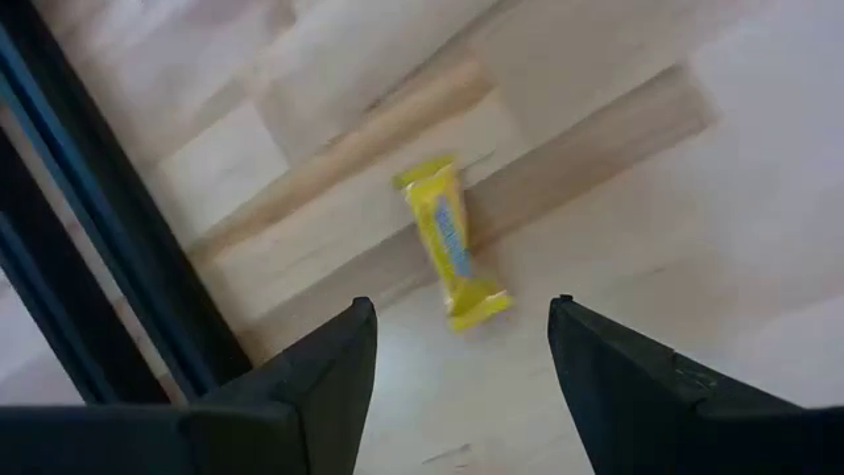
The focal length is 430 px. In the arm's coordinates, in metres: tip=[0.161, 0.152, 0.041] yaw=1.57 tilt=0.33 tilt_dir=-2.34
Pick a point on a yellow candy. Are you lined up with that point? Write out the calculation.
Yellow candy: pixel (450, 243)
Spot straight below the gripper: (486, 279)
Gap right in the image ≈ -0.012 m
Gap up in the image ≈ 0.013 m
Image right, in the arm's axes = (cos(yaw), sin(yaw)) = (cos(1.57), sin(1.57)) = (0.001, 1.000)
Image up, in the arm's axes = (-sin(yaw), cos(yaw)) = (-1.000, 0.001)
Move = gap right × image right + gap up × image up = -0.012 × (0.001, 1.000) + 0.013 × (-1.000, 0.001) = (-0.013, -0.012) m
Target = tip + move = (0.161, 0.152) + (-0.013, -0.012) = (0.148, 0.140) m
Length of the move = √((-0.013)² + (-0.012)²) = 0.018 m
Lined up (within 0.02 m)? 0.018 < 0.02, so yes
